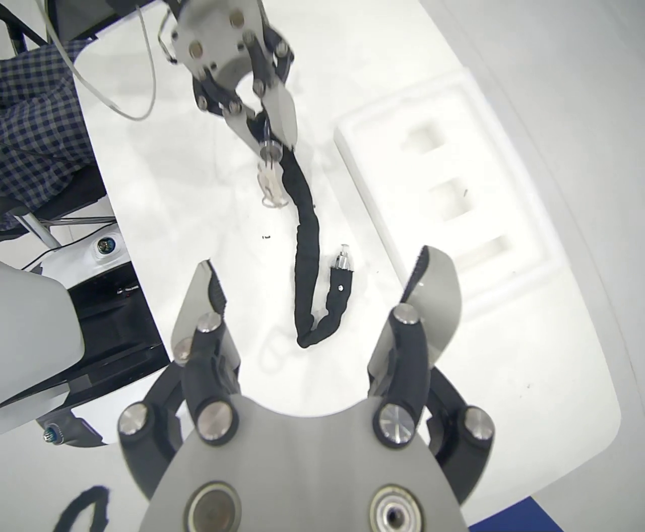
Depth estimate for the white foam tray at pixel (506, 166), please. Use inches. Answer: 12.5 inches
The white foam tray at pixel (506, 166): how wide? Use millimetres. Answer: 227 millimetres
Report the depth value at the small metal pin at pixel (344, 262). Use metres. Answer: 0.350 metres
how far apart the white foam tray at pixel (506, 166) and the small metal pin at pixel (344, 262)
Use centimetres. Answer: 26.5 centimetres
